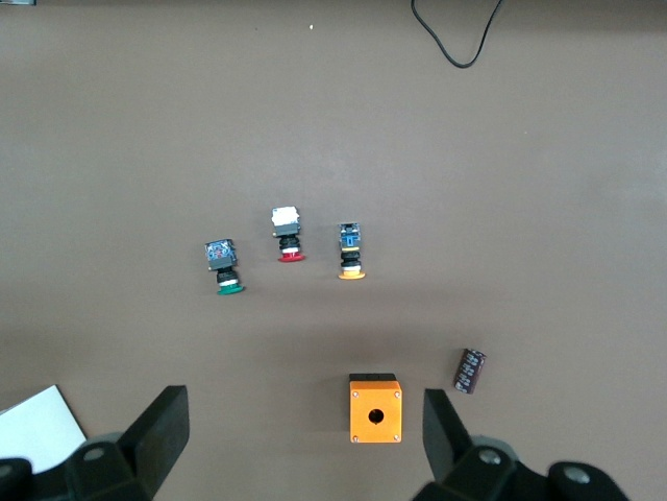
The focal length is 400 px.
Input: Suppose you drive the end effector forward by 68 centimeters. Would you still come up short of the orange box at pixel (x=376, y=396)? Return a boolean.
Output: false
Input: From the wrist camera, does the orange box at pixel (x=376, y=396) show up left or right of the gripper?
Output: right
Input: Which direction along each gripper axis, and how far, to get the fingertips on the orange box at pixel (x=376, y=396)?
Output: 7.2 centimeters right, 18.8 centimeters down, 38.2 centimeters forward
